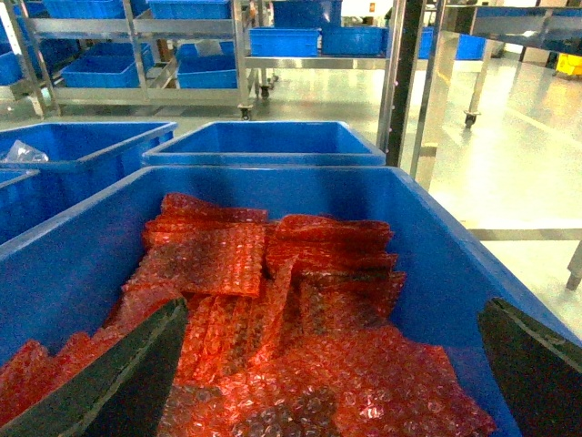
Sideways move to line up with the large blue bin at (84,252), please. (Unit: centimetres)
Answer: 20.7 centimetres to the left
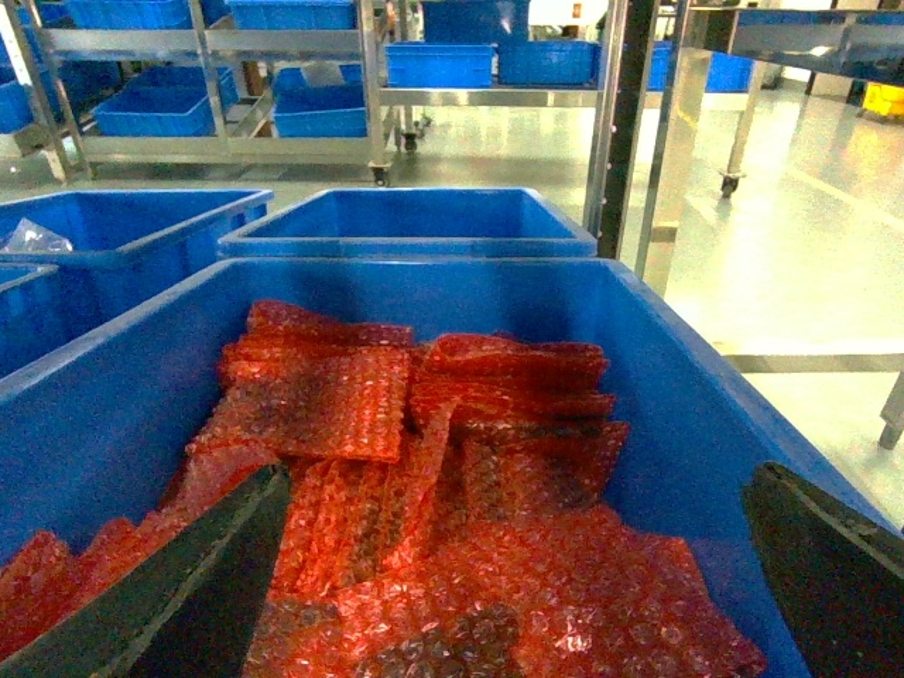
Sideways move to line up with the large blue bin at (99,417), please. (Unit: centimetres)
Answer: 20.9 centimetres to the left
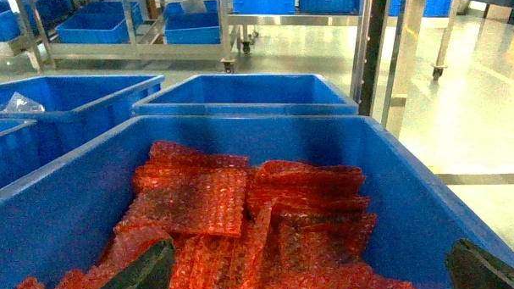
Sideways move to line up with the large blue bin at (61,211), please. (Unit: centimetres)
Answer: 20.8 centimetres to the left
